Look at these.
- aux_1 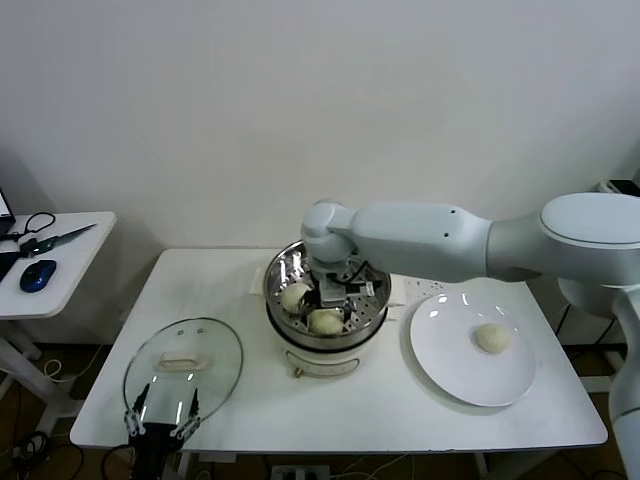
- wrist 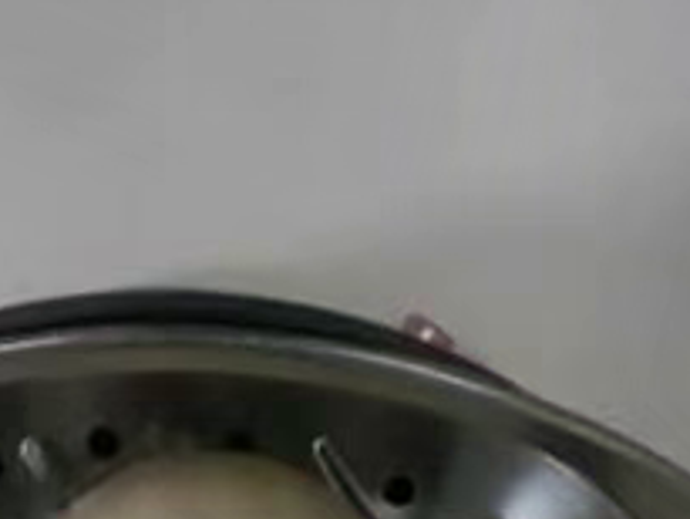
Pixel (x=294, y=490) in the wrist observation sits 233 mm from the camera.
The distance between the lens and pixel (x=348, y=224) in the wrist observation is 385 mm.
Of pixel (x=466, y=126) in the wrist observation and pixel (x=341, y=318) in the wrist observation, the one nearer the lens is pixel (x=341, y=318) in the wrist observation.
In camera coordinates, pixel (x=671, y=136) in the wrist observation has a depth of 405 mm.
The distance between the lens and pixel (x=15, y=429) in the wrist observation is 215 mm.
